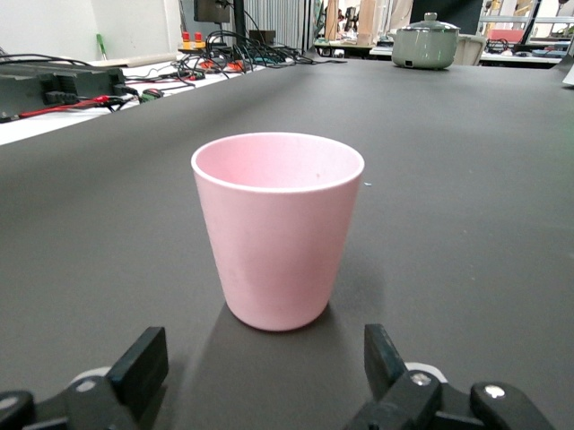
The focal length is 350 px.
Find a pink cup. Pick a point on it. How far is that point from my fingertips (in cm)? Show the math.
Where the fingertips would meet: pixel (268, 350), depth ≈ 16.4 cm
Pink cup: pixel (278, 192), depth ≈ 12.2 cm
Ahead = object depth − fingertip depth = 12.2 − 16.4 = -4.2 cm
Right of the fingertips ≈ 0.6 cm
Down from the fingertips ≈ -7.2 cm
Distance = √(ahead² + right² + down²) = √((-4.2)² + 0.6² + (-7.2)²) = 8.4 cm
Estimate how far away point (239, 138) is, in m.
0.18
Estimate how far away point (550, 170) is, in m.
0.38
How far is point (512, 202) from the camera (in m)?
0.31
